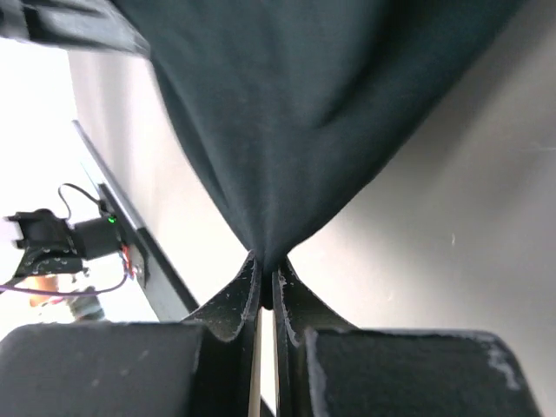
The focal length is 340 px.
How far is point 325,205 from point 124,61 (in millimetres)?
309

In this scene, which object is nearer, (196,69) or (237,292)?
(237,292)

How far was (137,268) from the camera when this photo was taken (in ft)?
1.696

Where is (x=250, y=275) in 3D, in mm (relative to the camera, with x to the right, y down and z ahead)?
(-9, 21, 109)

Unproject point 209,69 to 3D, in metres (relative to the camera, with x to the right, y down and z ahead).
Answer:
(-0.041, -0.085, 0.203)

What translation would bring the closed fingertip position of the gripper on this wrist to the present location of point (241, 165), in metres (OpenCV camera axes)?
(-0.014, -0.043, 0.020)

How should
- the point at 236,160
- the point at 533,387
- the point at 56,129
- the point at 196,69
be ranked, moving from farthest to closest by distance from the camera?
1. the point at 56,129
2. the point at 196,69
3. the point at 236,160
4. the point at 533,387

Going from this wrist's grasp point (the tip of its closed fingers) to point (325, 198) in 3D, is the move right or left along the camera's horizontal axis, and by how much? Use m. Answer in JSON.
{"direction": "right", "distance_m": 0.024}

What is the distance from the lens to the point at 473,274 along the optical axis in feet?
0.416

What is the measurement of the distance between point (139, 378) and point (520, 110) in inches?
4.72

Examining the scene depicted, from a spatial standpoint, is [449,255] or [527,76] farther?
[449,255]

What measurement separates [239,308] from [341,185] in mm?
81

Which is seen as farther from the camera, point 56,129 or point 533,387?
point 56,129

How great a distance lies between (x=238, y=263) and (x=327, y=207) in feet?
0.474

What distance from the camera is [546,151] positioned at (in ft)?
0.325

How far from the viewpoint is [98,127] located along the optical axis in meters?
0.514

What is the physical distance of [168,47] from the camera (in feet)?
0.735

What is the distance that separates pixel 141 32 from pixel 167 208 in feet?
0.600

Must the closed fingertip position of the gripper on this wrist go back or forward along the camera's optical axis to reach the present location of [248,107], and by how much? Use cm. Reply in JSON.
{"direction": "forward", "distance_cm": 3.4}

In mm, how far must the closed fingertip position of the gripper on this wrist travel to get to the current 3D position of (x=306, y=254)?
58

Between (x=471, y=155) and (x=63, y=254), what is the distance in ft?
1.699

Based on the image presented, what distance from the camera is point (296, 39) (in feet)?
0.510

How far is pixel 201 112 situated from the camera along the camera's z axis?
195mm

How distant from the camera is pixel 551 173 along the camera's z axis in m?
0.100

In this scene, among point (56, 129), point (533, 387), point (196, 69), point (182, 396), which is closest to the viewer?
point (182, 396)

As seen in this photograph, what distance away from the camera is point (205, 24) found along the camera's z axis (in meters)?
0.204

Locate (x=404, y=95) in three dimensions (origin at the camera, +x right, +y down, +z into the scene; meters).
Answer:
(0.047, -0.043, 0.125)
